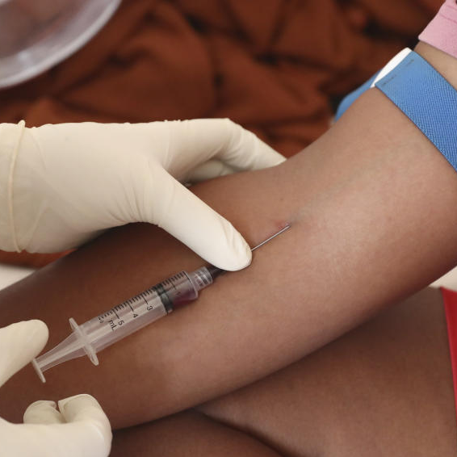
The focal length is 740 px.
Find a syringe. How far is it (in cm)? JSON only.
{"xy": [132, 316], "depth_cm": 34.7}
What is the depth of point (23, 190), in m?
0.375
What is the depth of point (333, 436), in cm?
36.0
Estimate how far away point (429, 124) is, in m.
0.338
